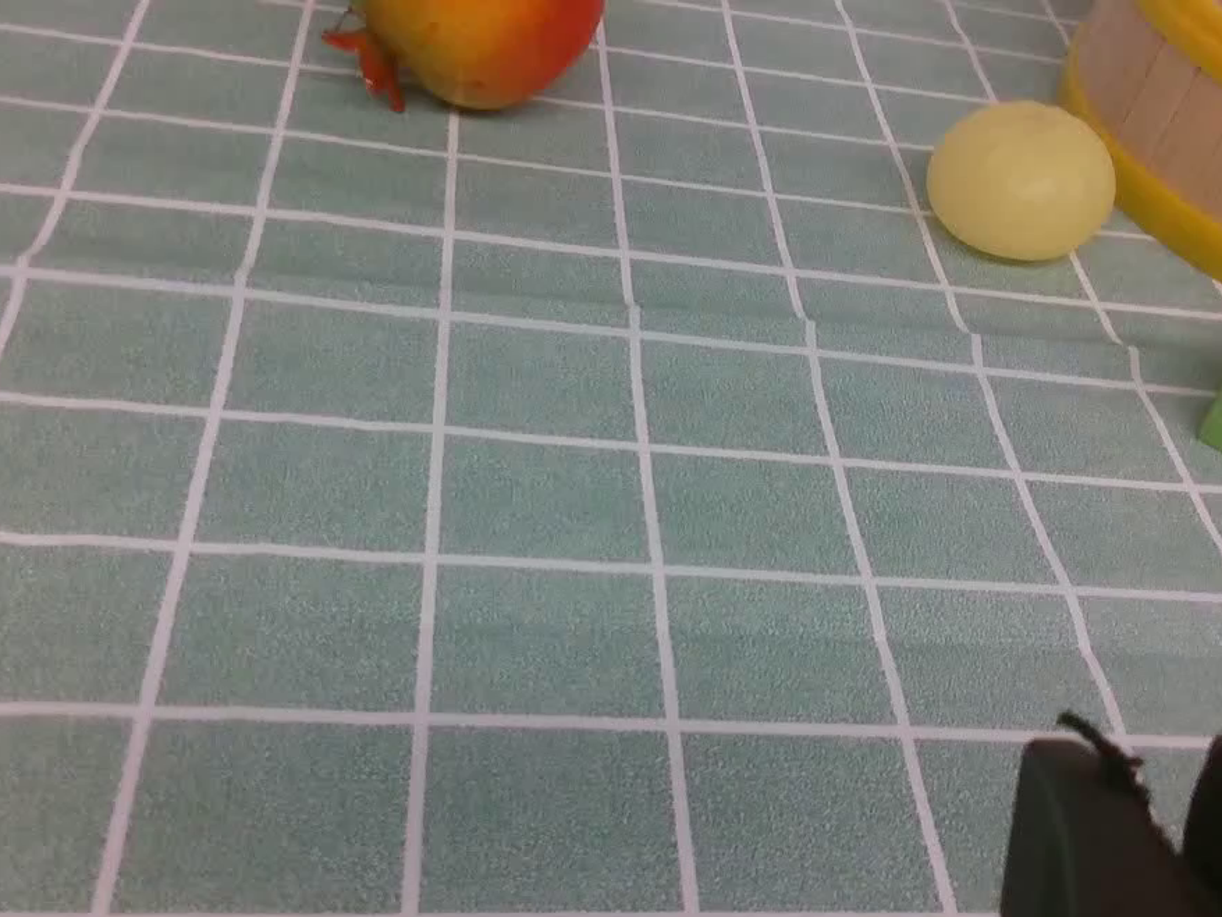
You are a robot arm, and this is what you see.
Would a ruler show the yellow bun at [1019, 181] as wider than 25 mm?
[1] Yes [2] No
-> [1]
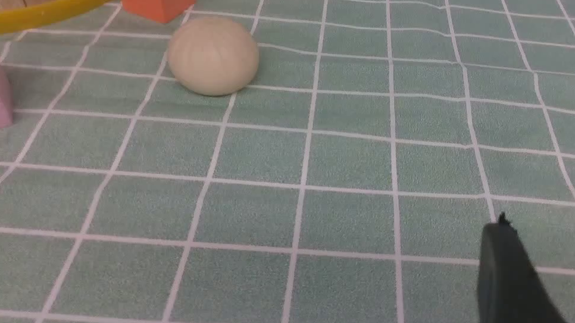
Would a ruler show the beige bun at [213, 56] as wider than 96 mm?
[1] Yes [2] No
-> [2]
